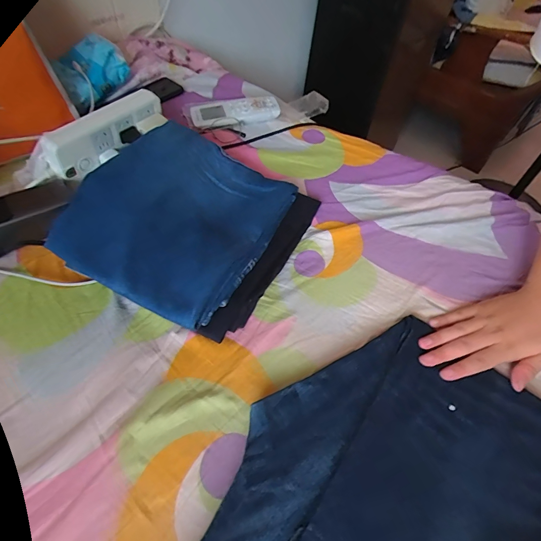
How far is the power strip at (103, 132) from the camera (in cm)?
52.2
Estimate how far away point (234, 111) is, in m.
0.632
